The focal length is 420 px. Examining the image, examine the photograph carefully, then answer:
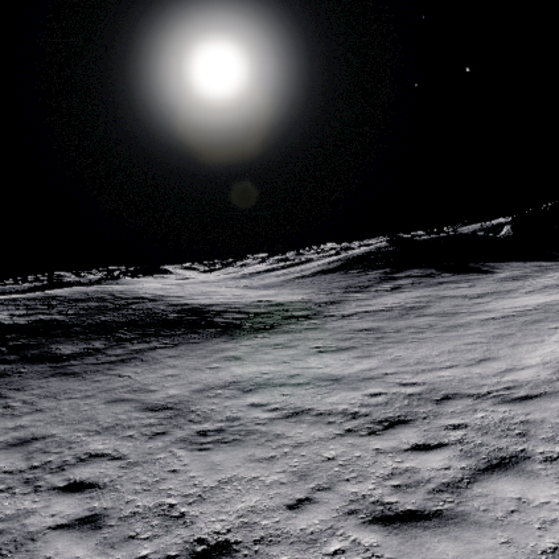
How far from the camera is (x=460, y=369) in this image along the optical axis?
10.7 m

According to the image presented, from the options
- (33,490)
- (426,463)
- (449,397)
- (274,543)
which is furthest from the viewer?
(449,397)

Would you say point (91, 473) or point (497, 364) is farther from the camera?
point (497, 364)

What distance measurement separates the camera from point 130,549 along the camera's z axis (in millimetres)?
5659

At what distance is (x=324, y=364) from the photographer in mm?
12755

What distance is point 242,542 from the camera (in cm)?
554

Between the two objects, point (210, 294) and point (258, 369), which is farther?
point (210, 294)

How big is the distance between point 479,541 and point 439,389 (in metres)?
4.92

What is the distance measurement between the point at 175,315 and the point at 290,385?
461 inches

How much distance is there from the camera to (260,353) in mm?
14634

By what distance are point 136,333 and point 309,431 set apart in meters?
12.7

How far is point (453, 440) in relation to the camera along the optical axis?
733 centimetres

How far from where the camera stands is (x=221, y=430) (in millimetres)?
9063

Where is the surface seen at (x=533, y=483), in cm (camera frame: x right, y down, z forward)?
(310, 247, 578)

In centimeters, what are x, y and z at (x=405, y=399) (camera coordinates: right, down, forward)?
(257, 245, 936)

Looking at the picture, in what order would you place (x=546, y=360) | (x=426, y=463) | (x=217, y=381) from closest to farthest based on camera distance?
(x=426, y=463)
(x=546, y=360)
(x=217, y=381)

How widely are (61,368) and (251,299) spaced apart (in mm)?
12167

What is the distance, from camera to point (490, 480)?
6.01 m

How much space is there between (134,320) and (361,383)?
1397cm

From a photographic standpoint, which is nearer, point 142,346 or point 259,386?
point 259,386

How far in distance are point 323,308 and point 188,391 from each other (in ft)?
36.2

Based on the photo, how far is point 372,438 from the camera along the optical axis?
309 inches

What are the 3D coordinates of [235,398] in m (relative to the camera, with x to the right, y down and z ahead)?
(-1.12, 2.89, 10.80)
